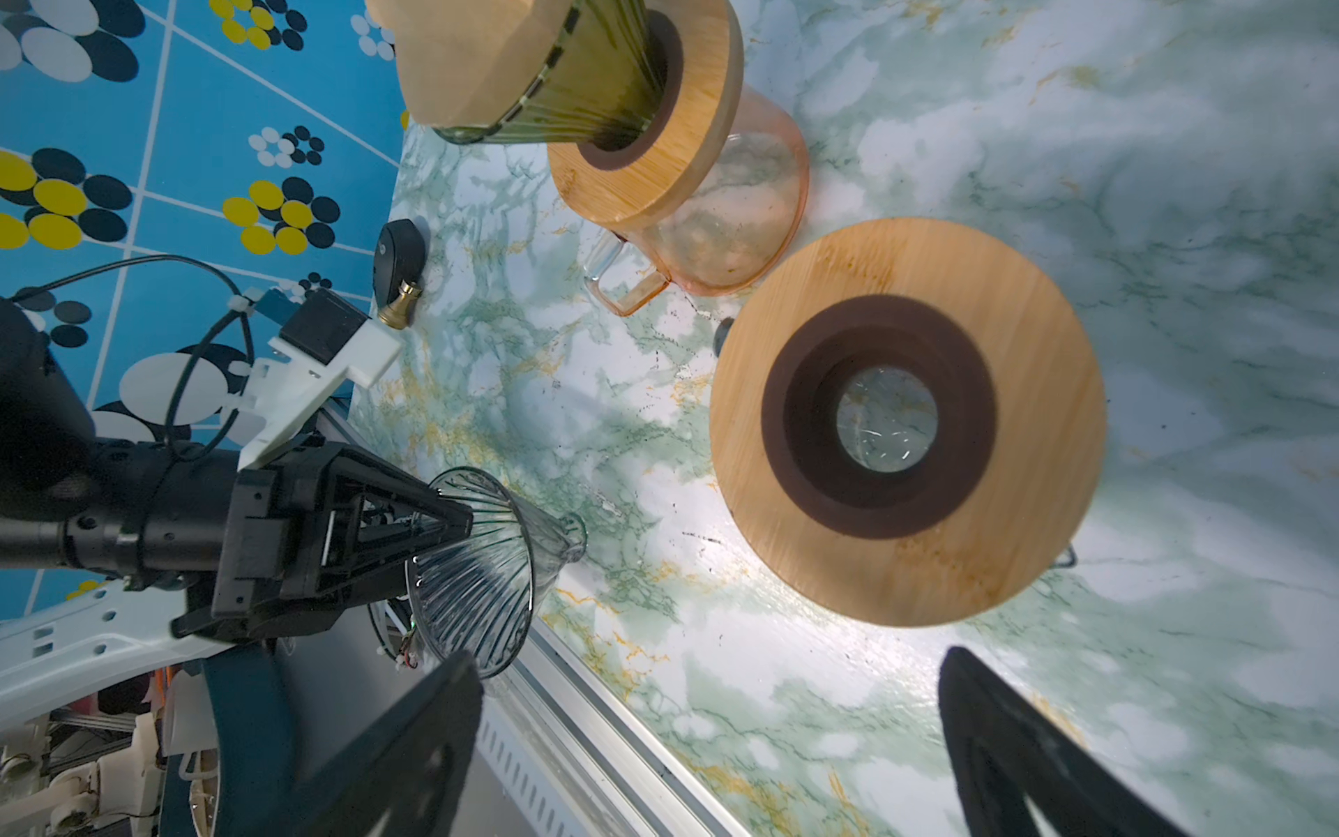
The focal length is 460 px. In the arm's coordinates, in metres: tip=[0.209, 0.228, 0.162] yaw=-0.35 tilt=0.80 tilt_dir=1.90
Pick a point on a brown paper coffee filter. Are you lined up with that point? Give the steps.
Brown paper coffee filter: pixel (464, 51)
Going straight down, the gripper lands at: (876, 555)
Offset right in the image ≈ -0.067 m
Offset up in the image ≈ 0.148 m
Image right, in the arm's axes = (cos(yaw), sin(yaw)) = (cos(-0.35), sin(-0.35)) = (0.939, -0.343)
Image up, in the arm's axes = (-sin(yaw), cos(yaw)) = (0.343, 0.939)
Move = offset right × image right + offset up × image up = -0.067 × (0.939, -0.343) + 0.148 × (0.343, 0.939) = (-0.012, 0.162) m
Target = tip + move = (0.209, 0.228) + (-0.012, 0.162) = (0.197, 0.390) m
Length of the move = √((-0.012)² + 0.162²) = 0.162 m
Lined up (within 0.02 m)? 0.162 ≥ 0.02, so no
